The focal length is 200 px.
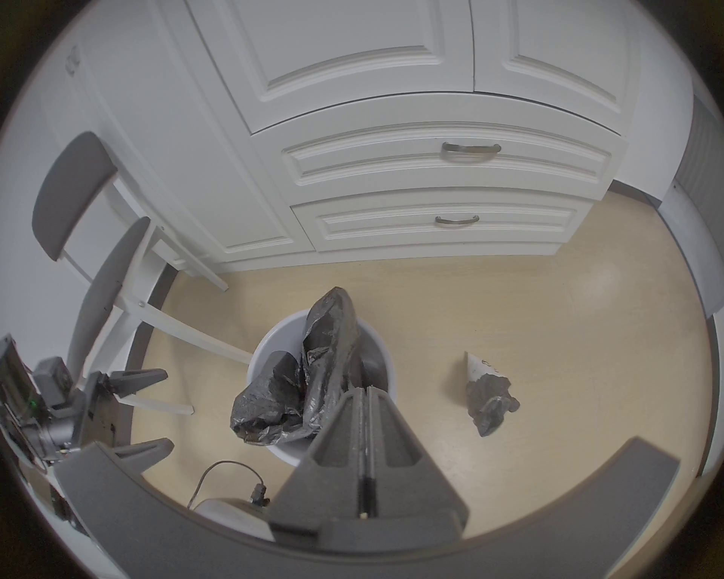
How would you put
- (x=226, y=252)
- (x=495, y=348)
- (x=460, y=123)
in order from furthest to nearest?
(x=226, y=252)
(x=495, y=348)
(x=460, y=123)

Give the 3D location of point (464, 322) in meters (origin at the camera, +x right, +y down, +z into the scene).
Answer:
(0.271, 0.085, 0.474)

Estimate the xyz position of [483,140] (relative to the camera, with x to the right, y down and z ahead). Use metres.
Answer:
(0.213, -0.259, 0.253)

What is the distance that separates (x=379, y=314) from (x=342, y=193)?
0.324 meters

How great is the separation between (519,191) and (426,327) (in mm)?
395

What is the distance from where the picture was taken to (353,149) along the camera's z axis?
0.306 meters

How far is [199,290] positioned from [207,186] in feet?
1.998

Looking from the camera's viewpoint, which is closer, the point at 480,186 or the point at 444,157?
the point at 444,157

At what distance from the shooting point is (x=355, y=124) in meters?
0.265

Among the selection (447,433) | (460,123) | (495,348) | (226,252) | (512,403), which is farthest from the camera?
(226,252)

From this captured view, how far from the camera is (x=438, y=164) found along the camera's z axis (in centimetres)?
31.4

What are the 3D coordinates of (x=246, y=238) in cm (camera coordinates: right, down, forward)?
(-36.4, -16.3, 55.1)

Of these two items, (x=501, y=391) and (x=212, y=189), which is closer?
(x=501, y=391)

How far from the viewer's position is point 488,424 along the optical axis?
23.0cm

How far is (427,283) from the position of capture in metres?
0.553

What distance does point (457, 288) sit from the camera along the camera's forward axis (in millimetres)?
524

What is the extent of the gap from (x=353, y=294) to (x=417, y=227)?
0.871 feet

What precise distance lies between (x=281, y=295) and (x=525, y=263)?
818 millimetres

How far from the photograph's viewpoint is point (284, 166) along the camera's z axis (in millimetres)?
339

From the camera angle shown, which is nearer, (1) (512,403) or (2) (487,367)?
(1) (512,403)

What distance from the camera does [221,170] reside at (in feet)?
1.121

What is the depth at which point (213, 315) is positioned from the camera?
2.195 ft

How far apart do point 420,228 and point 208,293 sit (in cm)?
89.1
